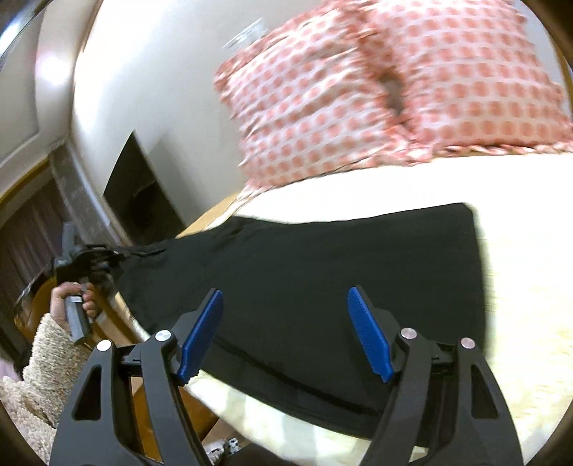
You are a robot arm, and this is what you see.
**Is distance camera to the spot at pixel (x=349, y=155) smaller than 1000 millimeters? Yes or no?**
yes

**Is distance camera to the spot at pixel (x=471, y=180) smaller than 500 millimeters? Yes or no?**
yes

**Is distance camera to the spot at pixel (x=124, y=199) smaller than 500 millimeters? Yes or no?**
no

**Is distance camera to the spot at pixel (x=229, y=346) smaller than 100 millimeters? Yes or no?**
no

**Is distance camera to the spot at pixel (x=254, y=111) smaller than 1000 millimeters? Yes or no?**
yes

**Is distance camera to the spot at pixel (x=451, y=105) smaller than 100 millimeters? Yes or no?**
no

